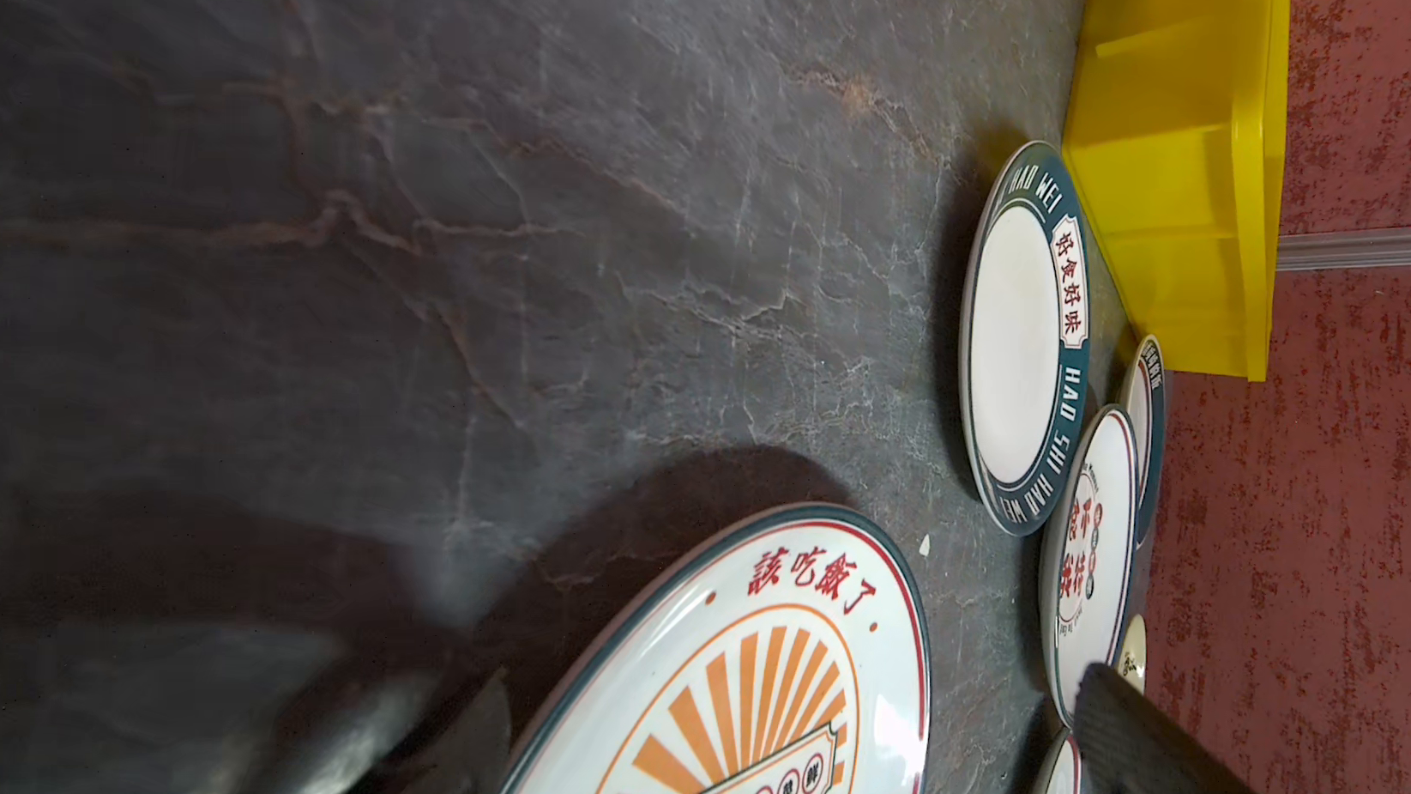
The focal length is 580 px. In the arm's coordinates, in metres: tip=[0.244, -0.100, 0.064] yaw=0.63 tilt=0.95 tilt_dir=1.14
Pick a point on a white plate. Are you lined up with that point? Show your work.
White plate: pixel (721, 750)
Spot straight below the gripper: (647, 621)
Gap right in the picture ≈ 0.030 m
Gap up in the picture ≈ -0.048 m
Picture right, in the arm's axes = (cos(yaw), sin(yaw)) = (cos(0.63), sin(0.63)) = (0.808, 0.589)
Picture up, in the arm's axes = (-sin(yaw), cos(yaw)) = (-0.589, 0.808)
Move = gap right × picture right + gap up × picture up = 0.030 × (0.808, 0.589) + (-0.048) × (-0.589, 0.808) = (0.053, -0.021) m
Target = tip + move = (0.244, -0.100) + (0.053, -0.021) = (0.297, -0.121) m
Length of the move = √(0.053² + (-0.021)²) = 0.057 m
Lined up (within 0.02 m)? 0.057 ≥ 0.02, so no
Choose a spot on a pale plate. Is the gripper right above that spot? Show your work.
Pale plate: pixel (1024, 321)
Spot straight below the gripper: (647, 621)
Gap right in the picture ≈ 0.250 m
Gap up in the picture ≈ 0.061 m
Picture right, in the arm's axes = (cos(yaw), sin(yaw)) = (cos(0.63), sin(0.63)) = (0.808, 0.589)
Picture up, in the arm's axes = (-sin(yaw), cos(yaw)) = (-0.589, 0.808)
Move = gap right × picture right + gap up × picture up = 0.250 × (0.808, 0.589) + 0.061 × (-0.589, 0.808) = (0.166, 0.197) m
Target = tip + move = (0.244, -0.100) + (0.166, 0.197) = (0.410, 0.097) m
Length of the move = √(0.166² + 0.197²) = 0.258 m
Lined up (within 0.02 m)? 0.258 ≥ 0.02, so no
